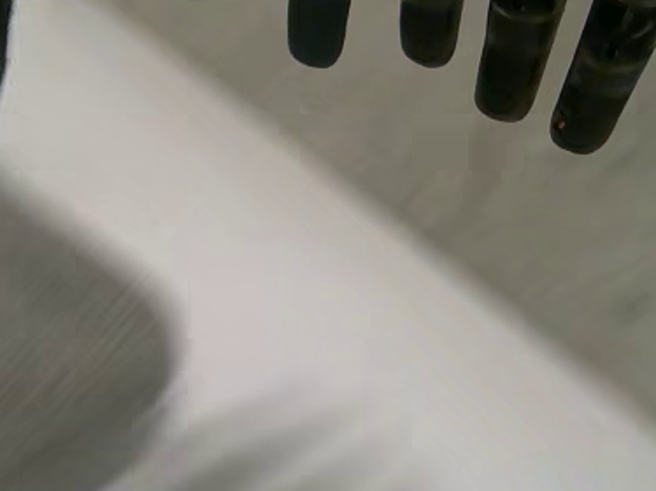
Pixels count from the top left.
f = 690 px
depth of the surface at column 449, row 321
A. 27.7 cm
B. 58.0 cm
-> B.
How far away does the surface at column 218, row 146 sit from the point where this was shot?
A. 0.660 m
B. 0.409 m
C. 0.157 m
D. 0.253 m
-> A.
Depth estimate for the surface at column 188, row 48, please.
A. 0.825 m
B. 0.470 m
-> A.
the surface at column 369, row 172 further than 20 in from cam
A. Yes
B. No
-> A.
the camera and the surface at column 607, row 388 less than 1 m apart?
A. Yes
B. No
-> A.
